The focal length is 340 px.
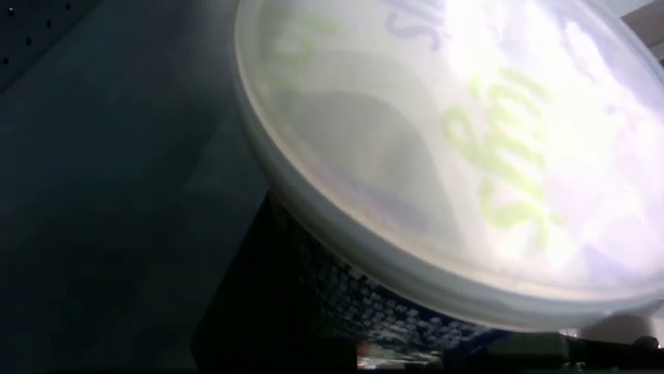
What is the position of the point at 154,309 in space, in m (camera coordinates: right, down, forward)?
(-0.109, 0.072, 0.207)

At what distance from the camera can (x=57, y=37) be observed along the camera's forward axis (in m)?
0.292

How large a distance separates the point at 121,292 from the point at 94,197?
0.070 meters

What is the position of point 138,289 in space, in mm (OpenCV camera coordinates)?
(-120, 60, 210)

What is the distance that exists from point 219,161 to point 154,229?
68 millimetres

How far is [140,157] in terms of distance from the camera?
9.89 inches

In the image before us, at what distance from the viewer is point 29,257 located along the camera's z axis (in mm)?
205

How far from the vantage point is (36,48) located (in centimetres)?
27.5

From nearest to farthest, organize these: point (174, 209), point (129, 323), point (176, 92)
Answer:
1. point (129, 323)
2. point (174, 209)
3. point (176, 92)

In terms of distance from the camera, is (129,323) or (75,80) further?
(75,80)

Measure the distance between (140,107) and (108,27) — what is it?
0.364ft

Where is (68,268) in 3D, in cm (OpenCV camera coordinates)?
(-16.1, 4.7, 20.6)

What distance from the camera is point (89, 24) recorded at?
31.4 cm

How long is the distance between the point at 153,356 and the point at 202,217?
3.53 inches

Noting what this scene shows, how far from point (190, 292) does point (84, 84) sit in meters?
0.199

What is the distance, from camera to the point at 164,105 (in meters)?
0.280

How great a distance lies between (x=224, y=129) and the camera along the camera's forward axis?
0.915ft

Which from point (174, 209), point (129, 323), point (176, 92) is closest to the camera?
point (129, 323)

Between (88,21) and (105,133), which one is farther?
(88,21)

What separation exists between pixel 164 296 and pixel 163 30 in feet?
0.843

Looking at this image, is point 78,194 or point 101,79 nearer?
point 78,194

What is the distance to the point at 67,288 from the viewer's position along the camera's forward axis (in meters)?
0.201

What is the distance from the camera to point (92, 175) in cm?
23.7
